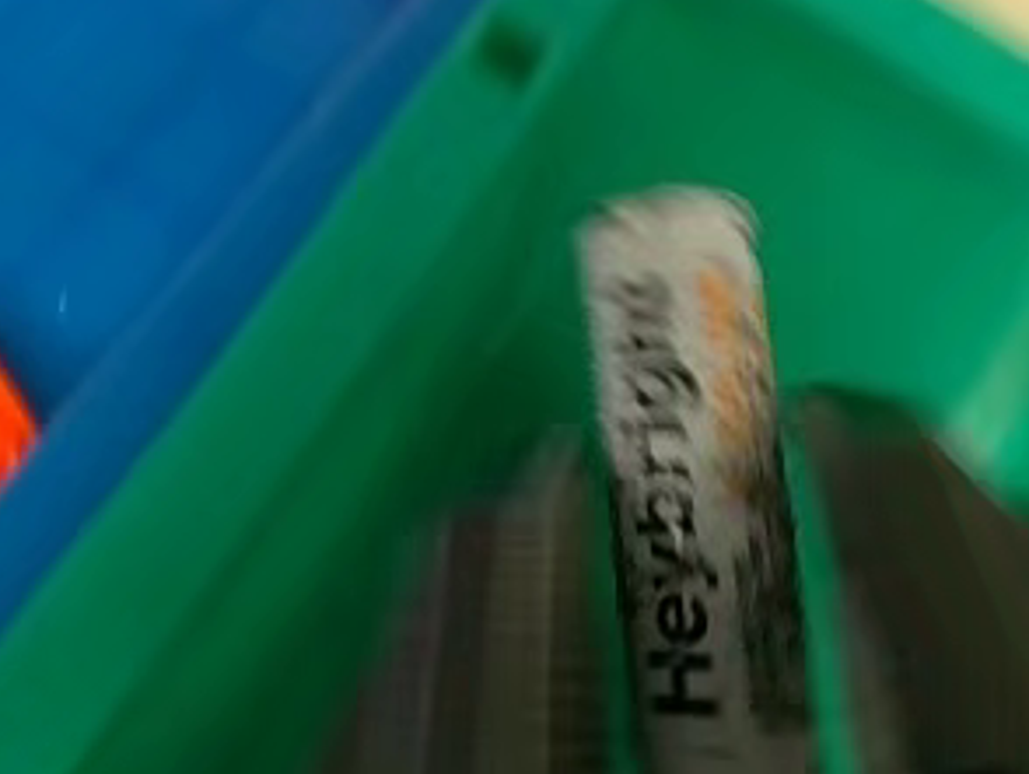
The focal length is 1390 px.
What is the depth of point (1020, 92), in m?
0.14
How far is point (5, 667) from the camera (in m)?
0.11
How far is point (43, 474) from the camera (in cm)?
12.6
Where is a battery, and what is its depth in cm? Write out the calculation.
Location: (691, 523)
Endpoints: (615, 532), (789, 511)
Apparent span = √((789 − 615)² + (532 − 511)²) = 175 px
Real span ≈ 1.3 cm
Distance = focal length × real span / apparent span = 1390 × 1.3 / 175 = 10.3 cm
